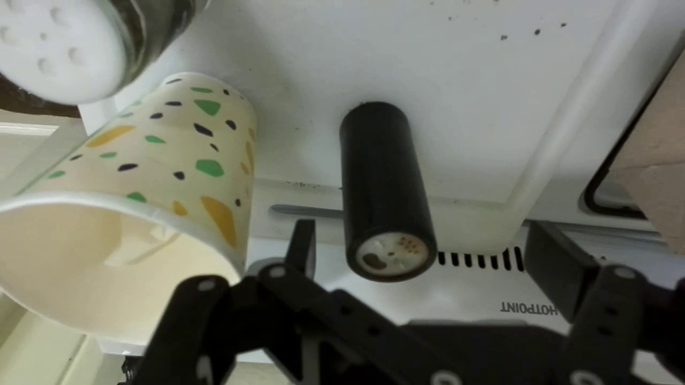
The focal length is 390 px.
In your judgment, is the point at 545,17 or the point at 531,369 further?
the point at 545,17

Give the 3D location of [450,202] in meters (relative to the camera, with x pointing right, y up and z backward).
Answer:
(0.072, -0.006, -0.268)

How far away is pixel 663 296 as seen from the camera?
0.370ft

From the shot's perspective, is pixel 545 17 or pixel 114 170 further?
pixel 545 17

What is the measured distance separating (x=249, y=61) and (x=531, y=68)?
147mm

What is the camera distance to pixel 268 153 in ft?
0.787

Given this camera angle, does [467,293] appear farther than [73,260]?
Yes

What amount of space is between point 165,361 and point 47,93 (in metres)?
0.087

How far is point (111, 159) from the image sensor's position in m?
0.132

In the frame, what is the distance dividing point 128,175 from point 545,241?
0.479ft

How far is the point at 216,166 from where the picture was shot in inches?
6.00

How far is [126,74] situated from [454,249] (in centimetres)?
25.0

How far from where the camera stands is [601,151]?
0.942 feet

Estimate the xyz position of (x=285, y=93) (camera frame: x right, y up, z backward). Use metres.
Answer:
(-0.033, 0.055, -0.213)

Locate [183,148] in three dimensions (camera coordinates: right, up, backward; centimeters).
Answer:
(-6.1, 1.7, -14.7)

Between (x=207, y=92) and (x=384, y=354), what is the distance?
159mm

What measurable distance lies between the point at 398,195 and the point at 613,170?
0.184m

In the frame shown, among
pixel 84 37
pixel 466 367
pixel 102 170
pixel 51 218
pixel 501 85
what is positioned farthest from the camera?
pixel 501 85

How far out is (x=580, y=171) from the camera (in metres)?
0.300

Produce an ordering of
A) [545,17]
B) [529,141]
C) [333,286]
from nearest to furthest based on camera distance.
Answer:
1. [545,17]
2. [529,141]
3. [333,286]

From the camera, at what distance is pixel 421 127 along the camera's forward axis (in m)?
0.228

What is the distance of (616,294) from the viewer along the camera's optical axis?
0.099 m

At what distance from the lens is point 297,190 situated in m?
0.260
